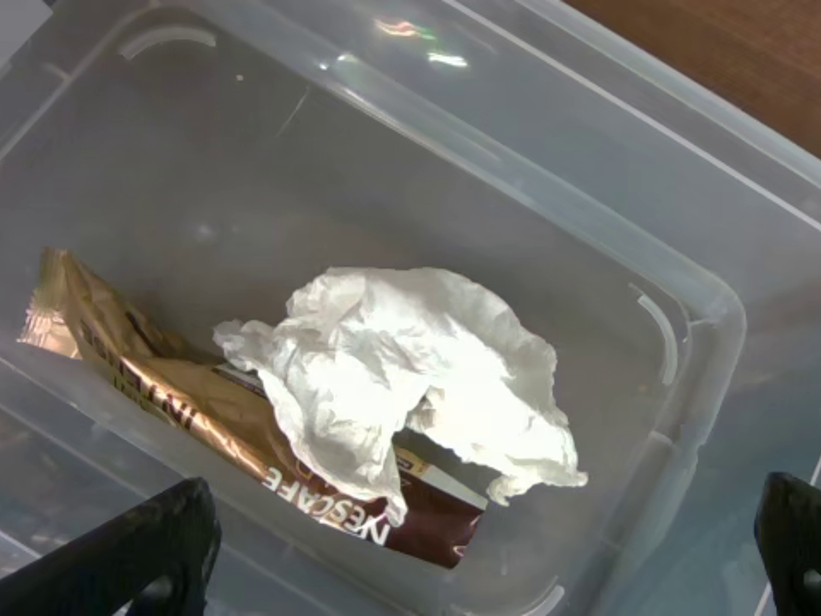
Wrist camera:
Laterally, the brown wrapper lies away from the gripper tips by 13.7 cm to the left.
Moving straight along its axis, the tool tip reaches the level of the brown wrapper after 9.4 cm.
